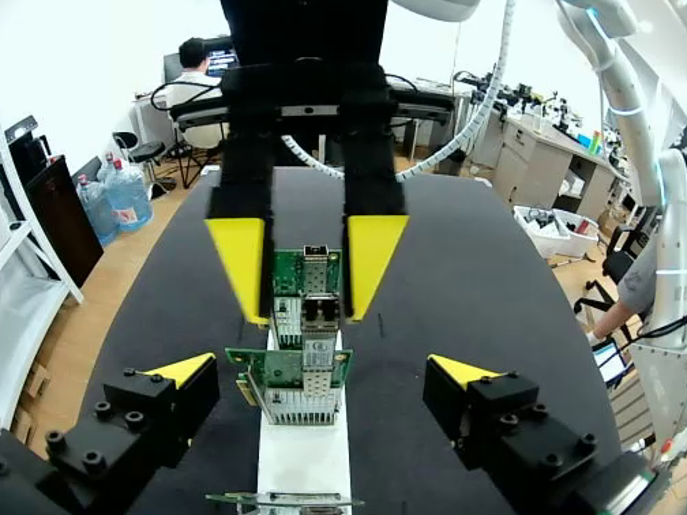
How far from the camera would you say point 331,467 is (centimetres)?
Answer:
~20.3 centimetres
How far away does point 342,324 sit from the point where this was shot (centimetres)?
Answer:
~32.9 centimetres
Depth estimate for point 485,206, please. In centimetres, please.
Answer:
~56.0 centimetres
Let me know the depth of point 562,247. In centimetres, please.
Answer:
~165.2 centimetres
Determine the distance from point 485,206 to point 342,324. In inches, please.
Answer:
~16.9 inches
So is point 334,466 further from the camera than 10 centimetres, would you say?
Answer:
yes
